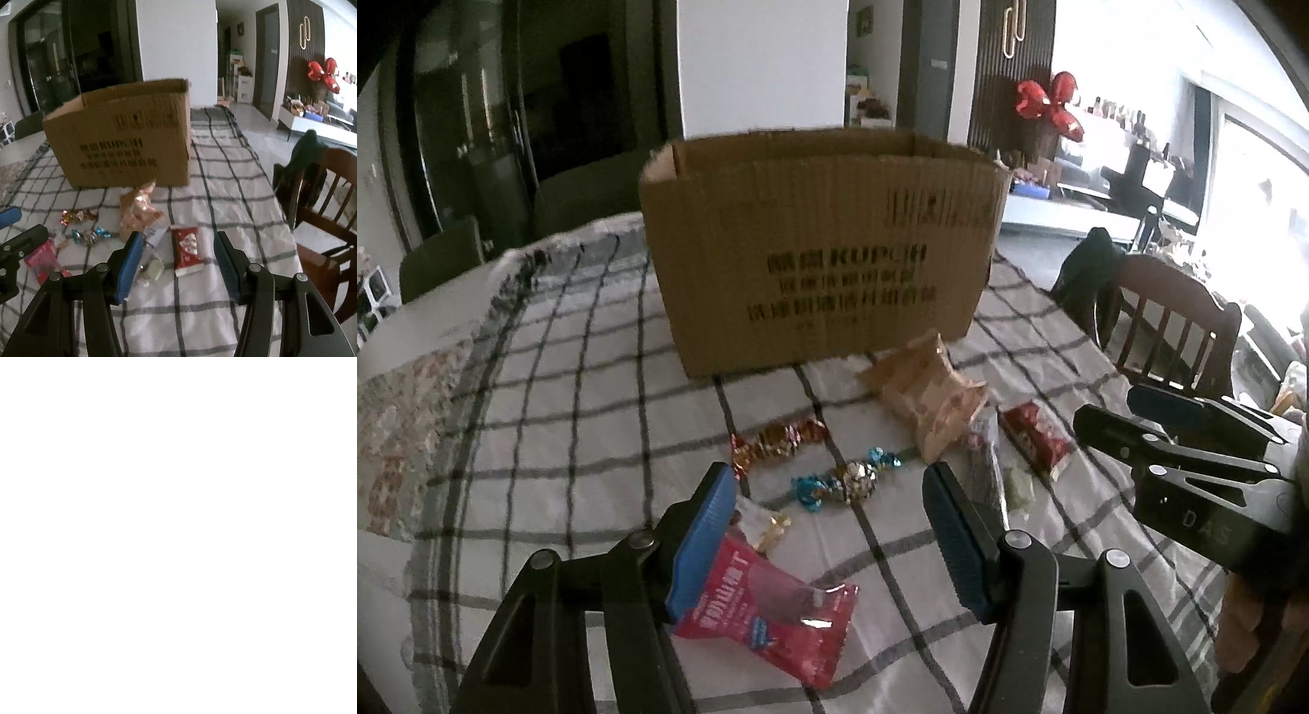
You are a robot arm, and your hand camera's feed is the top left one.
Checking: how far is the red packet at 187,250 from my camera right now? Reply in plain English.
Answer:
The red packet at 187,250 sits about 17.7 centimetres away.
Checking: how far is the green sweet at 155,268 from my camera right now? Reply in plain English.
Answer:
The green sweet at 155,268 sits about 17.0 centimetres away.
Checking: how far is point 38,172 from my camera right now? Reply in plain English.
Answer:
Point 38,172 sits about 35.7 centimetres away.
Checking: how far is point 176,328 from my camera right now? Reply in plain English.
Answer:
Point 176,328 sits about 12.2 centimetres away.
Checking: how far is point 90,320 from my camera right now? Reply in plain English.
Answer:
Point 90,320 sits about 3.9 centimetres away.
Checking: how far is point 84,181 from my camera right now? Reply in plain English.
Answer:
Point 84,181 sits about 27.7 centimetres away.
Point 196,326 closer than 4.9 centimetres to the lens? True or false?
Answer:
false
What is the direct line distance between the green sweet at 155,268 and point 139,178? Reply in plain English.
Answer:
approx 14.5 centimetres
